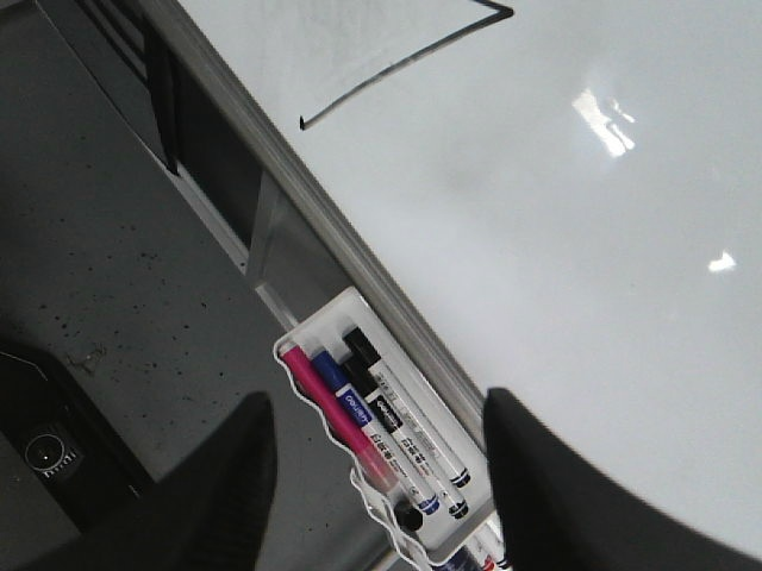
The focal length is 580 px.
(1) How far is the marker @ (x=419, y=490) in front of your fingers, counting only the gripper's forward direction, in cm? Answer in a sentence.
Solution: The approach depth from the fingertips to the marker @ (x=419, y=490) is about 24.6 centimetres.
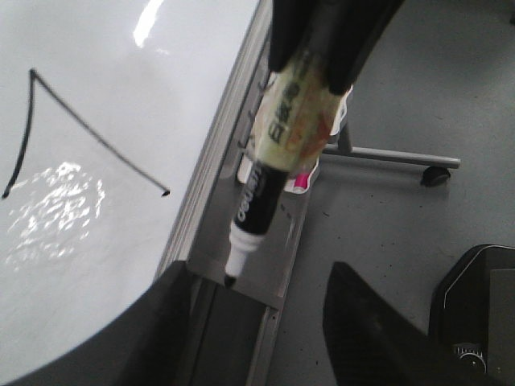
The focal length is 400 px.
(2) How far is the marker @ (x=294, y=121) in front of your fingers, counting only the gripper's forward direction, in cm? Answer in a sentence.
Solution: The approach depth from the fingertips to the marker @ (x=294, y=121) is about 3.4 centimetres.
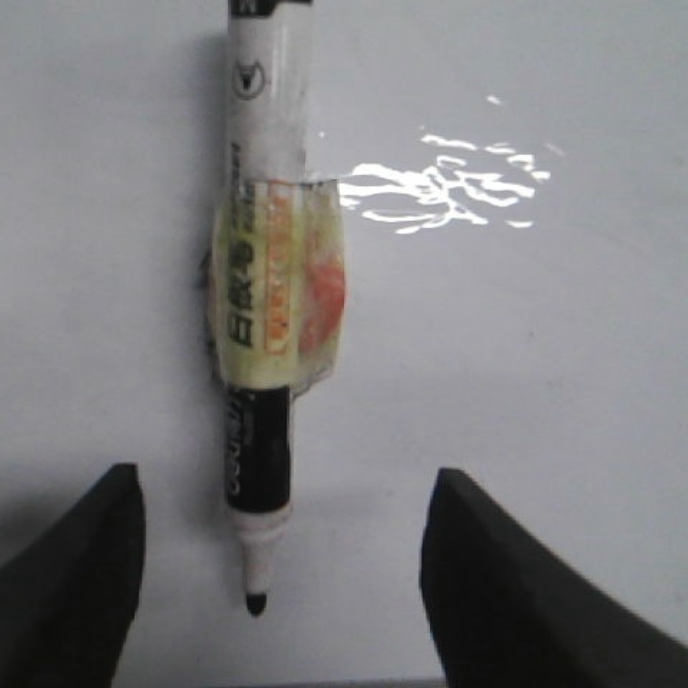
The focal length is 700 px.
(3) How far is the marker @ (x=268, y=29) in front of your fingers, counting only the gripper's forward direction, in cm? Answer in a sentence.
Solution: The approach depth from the fingertips to the marker @ (x=268, y=29) is about 3.3 centimetres.
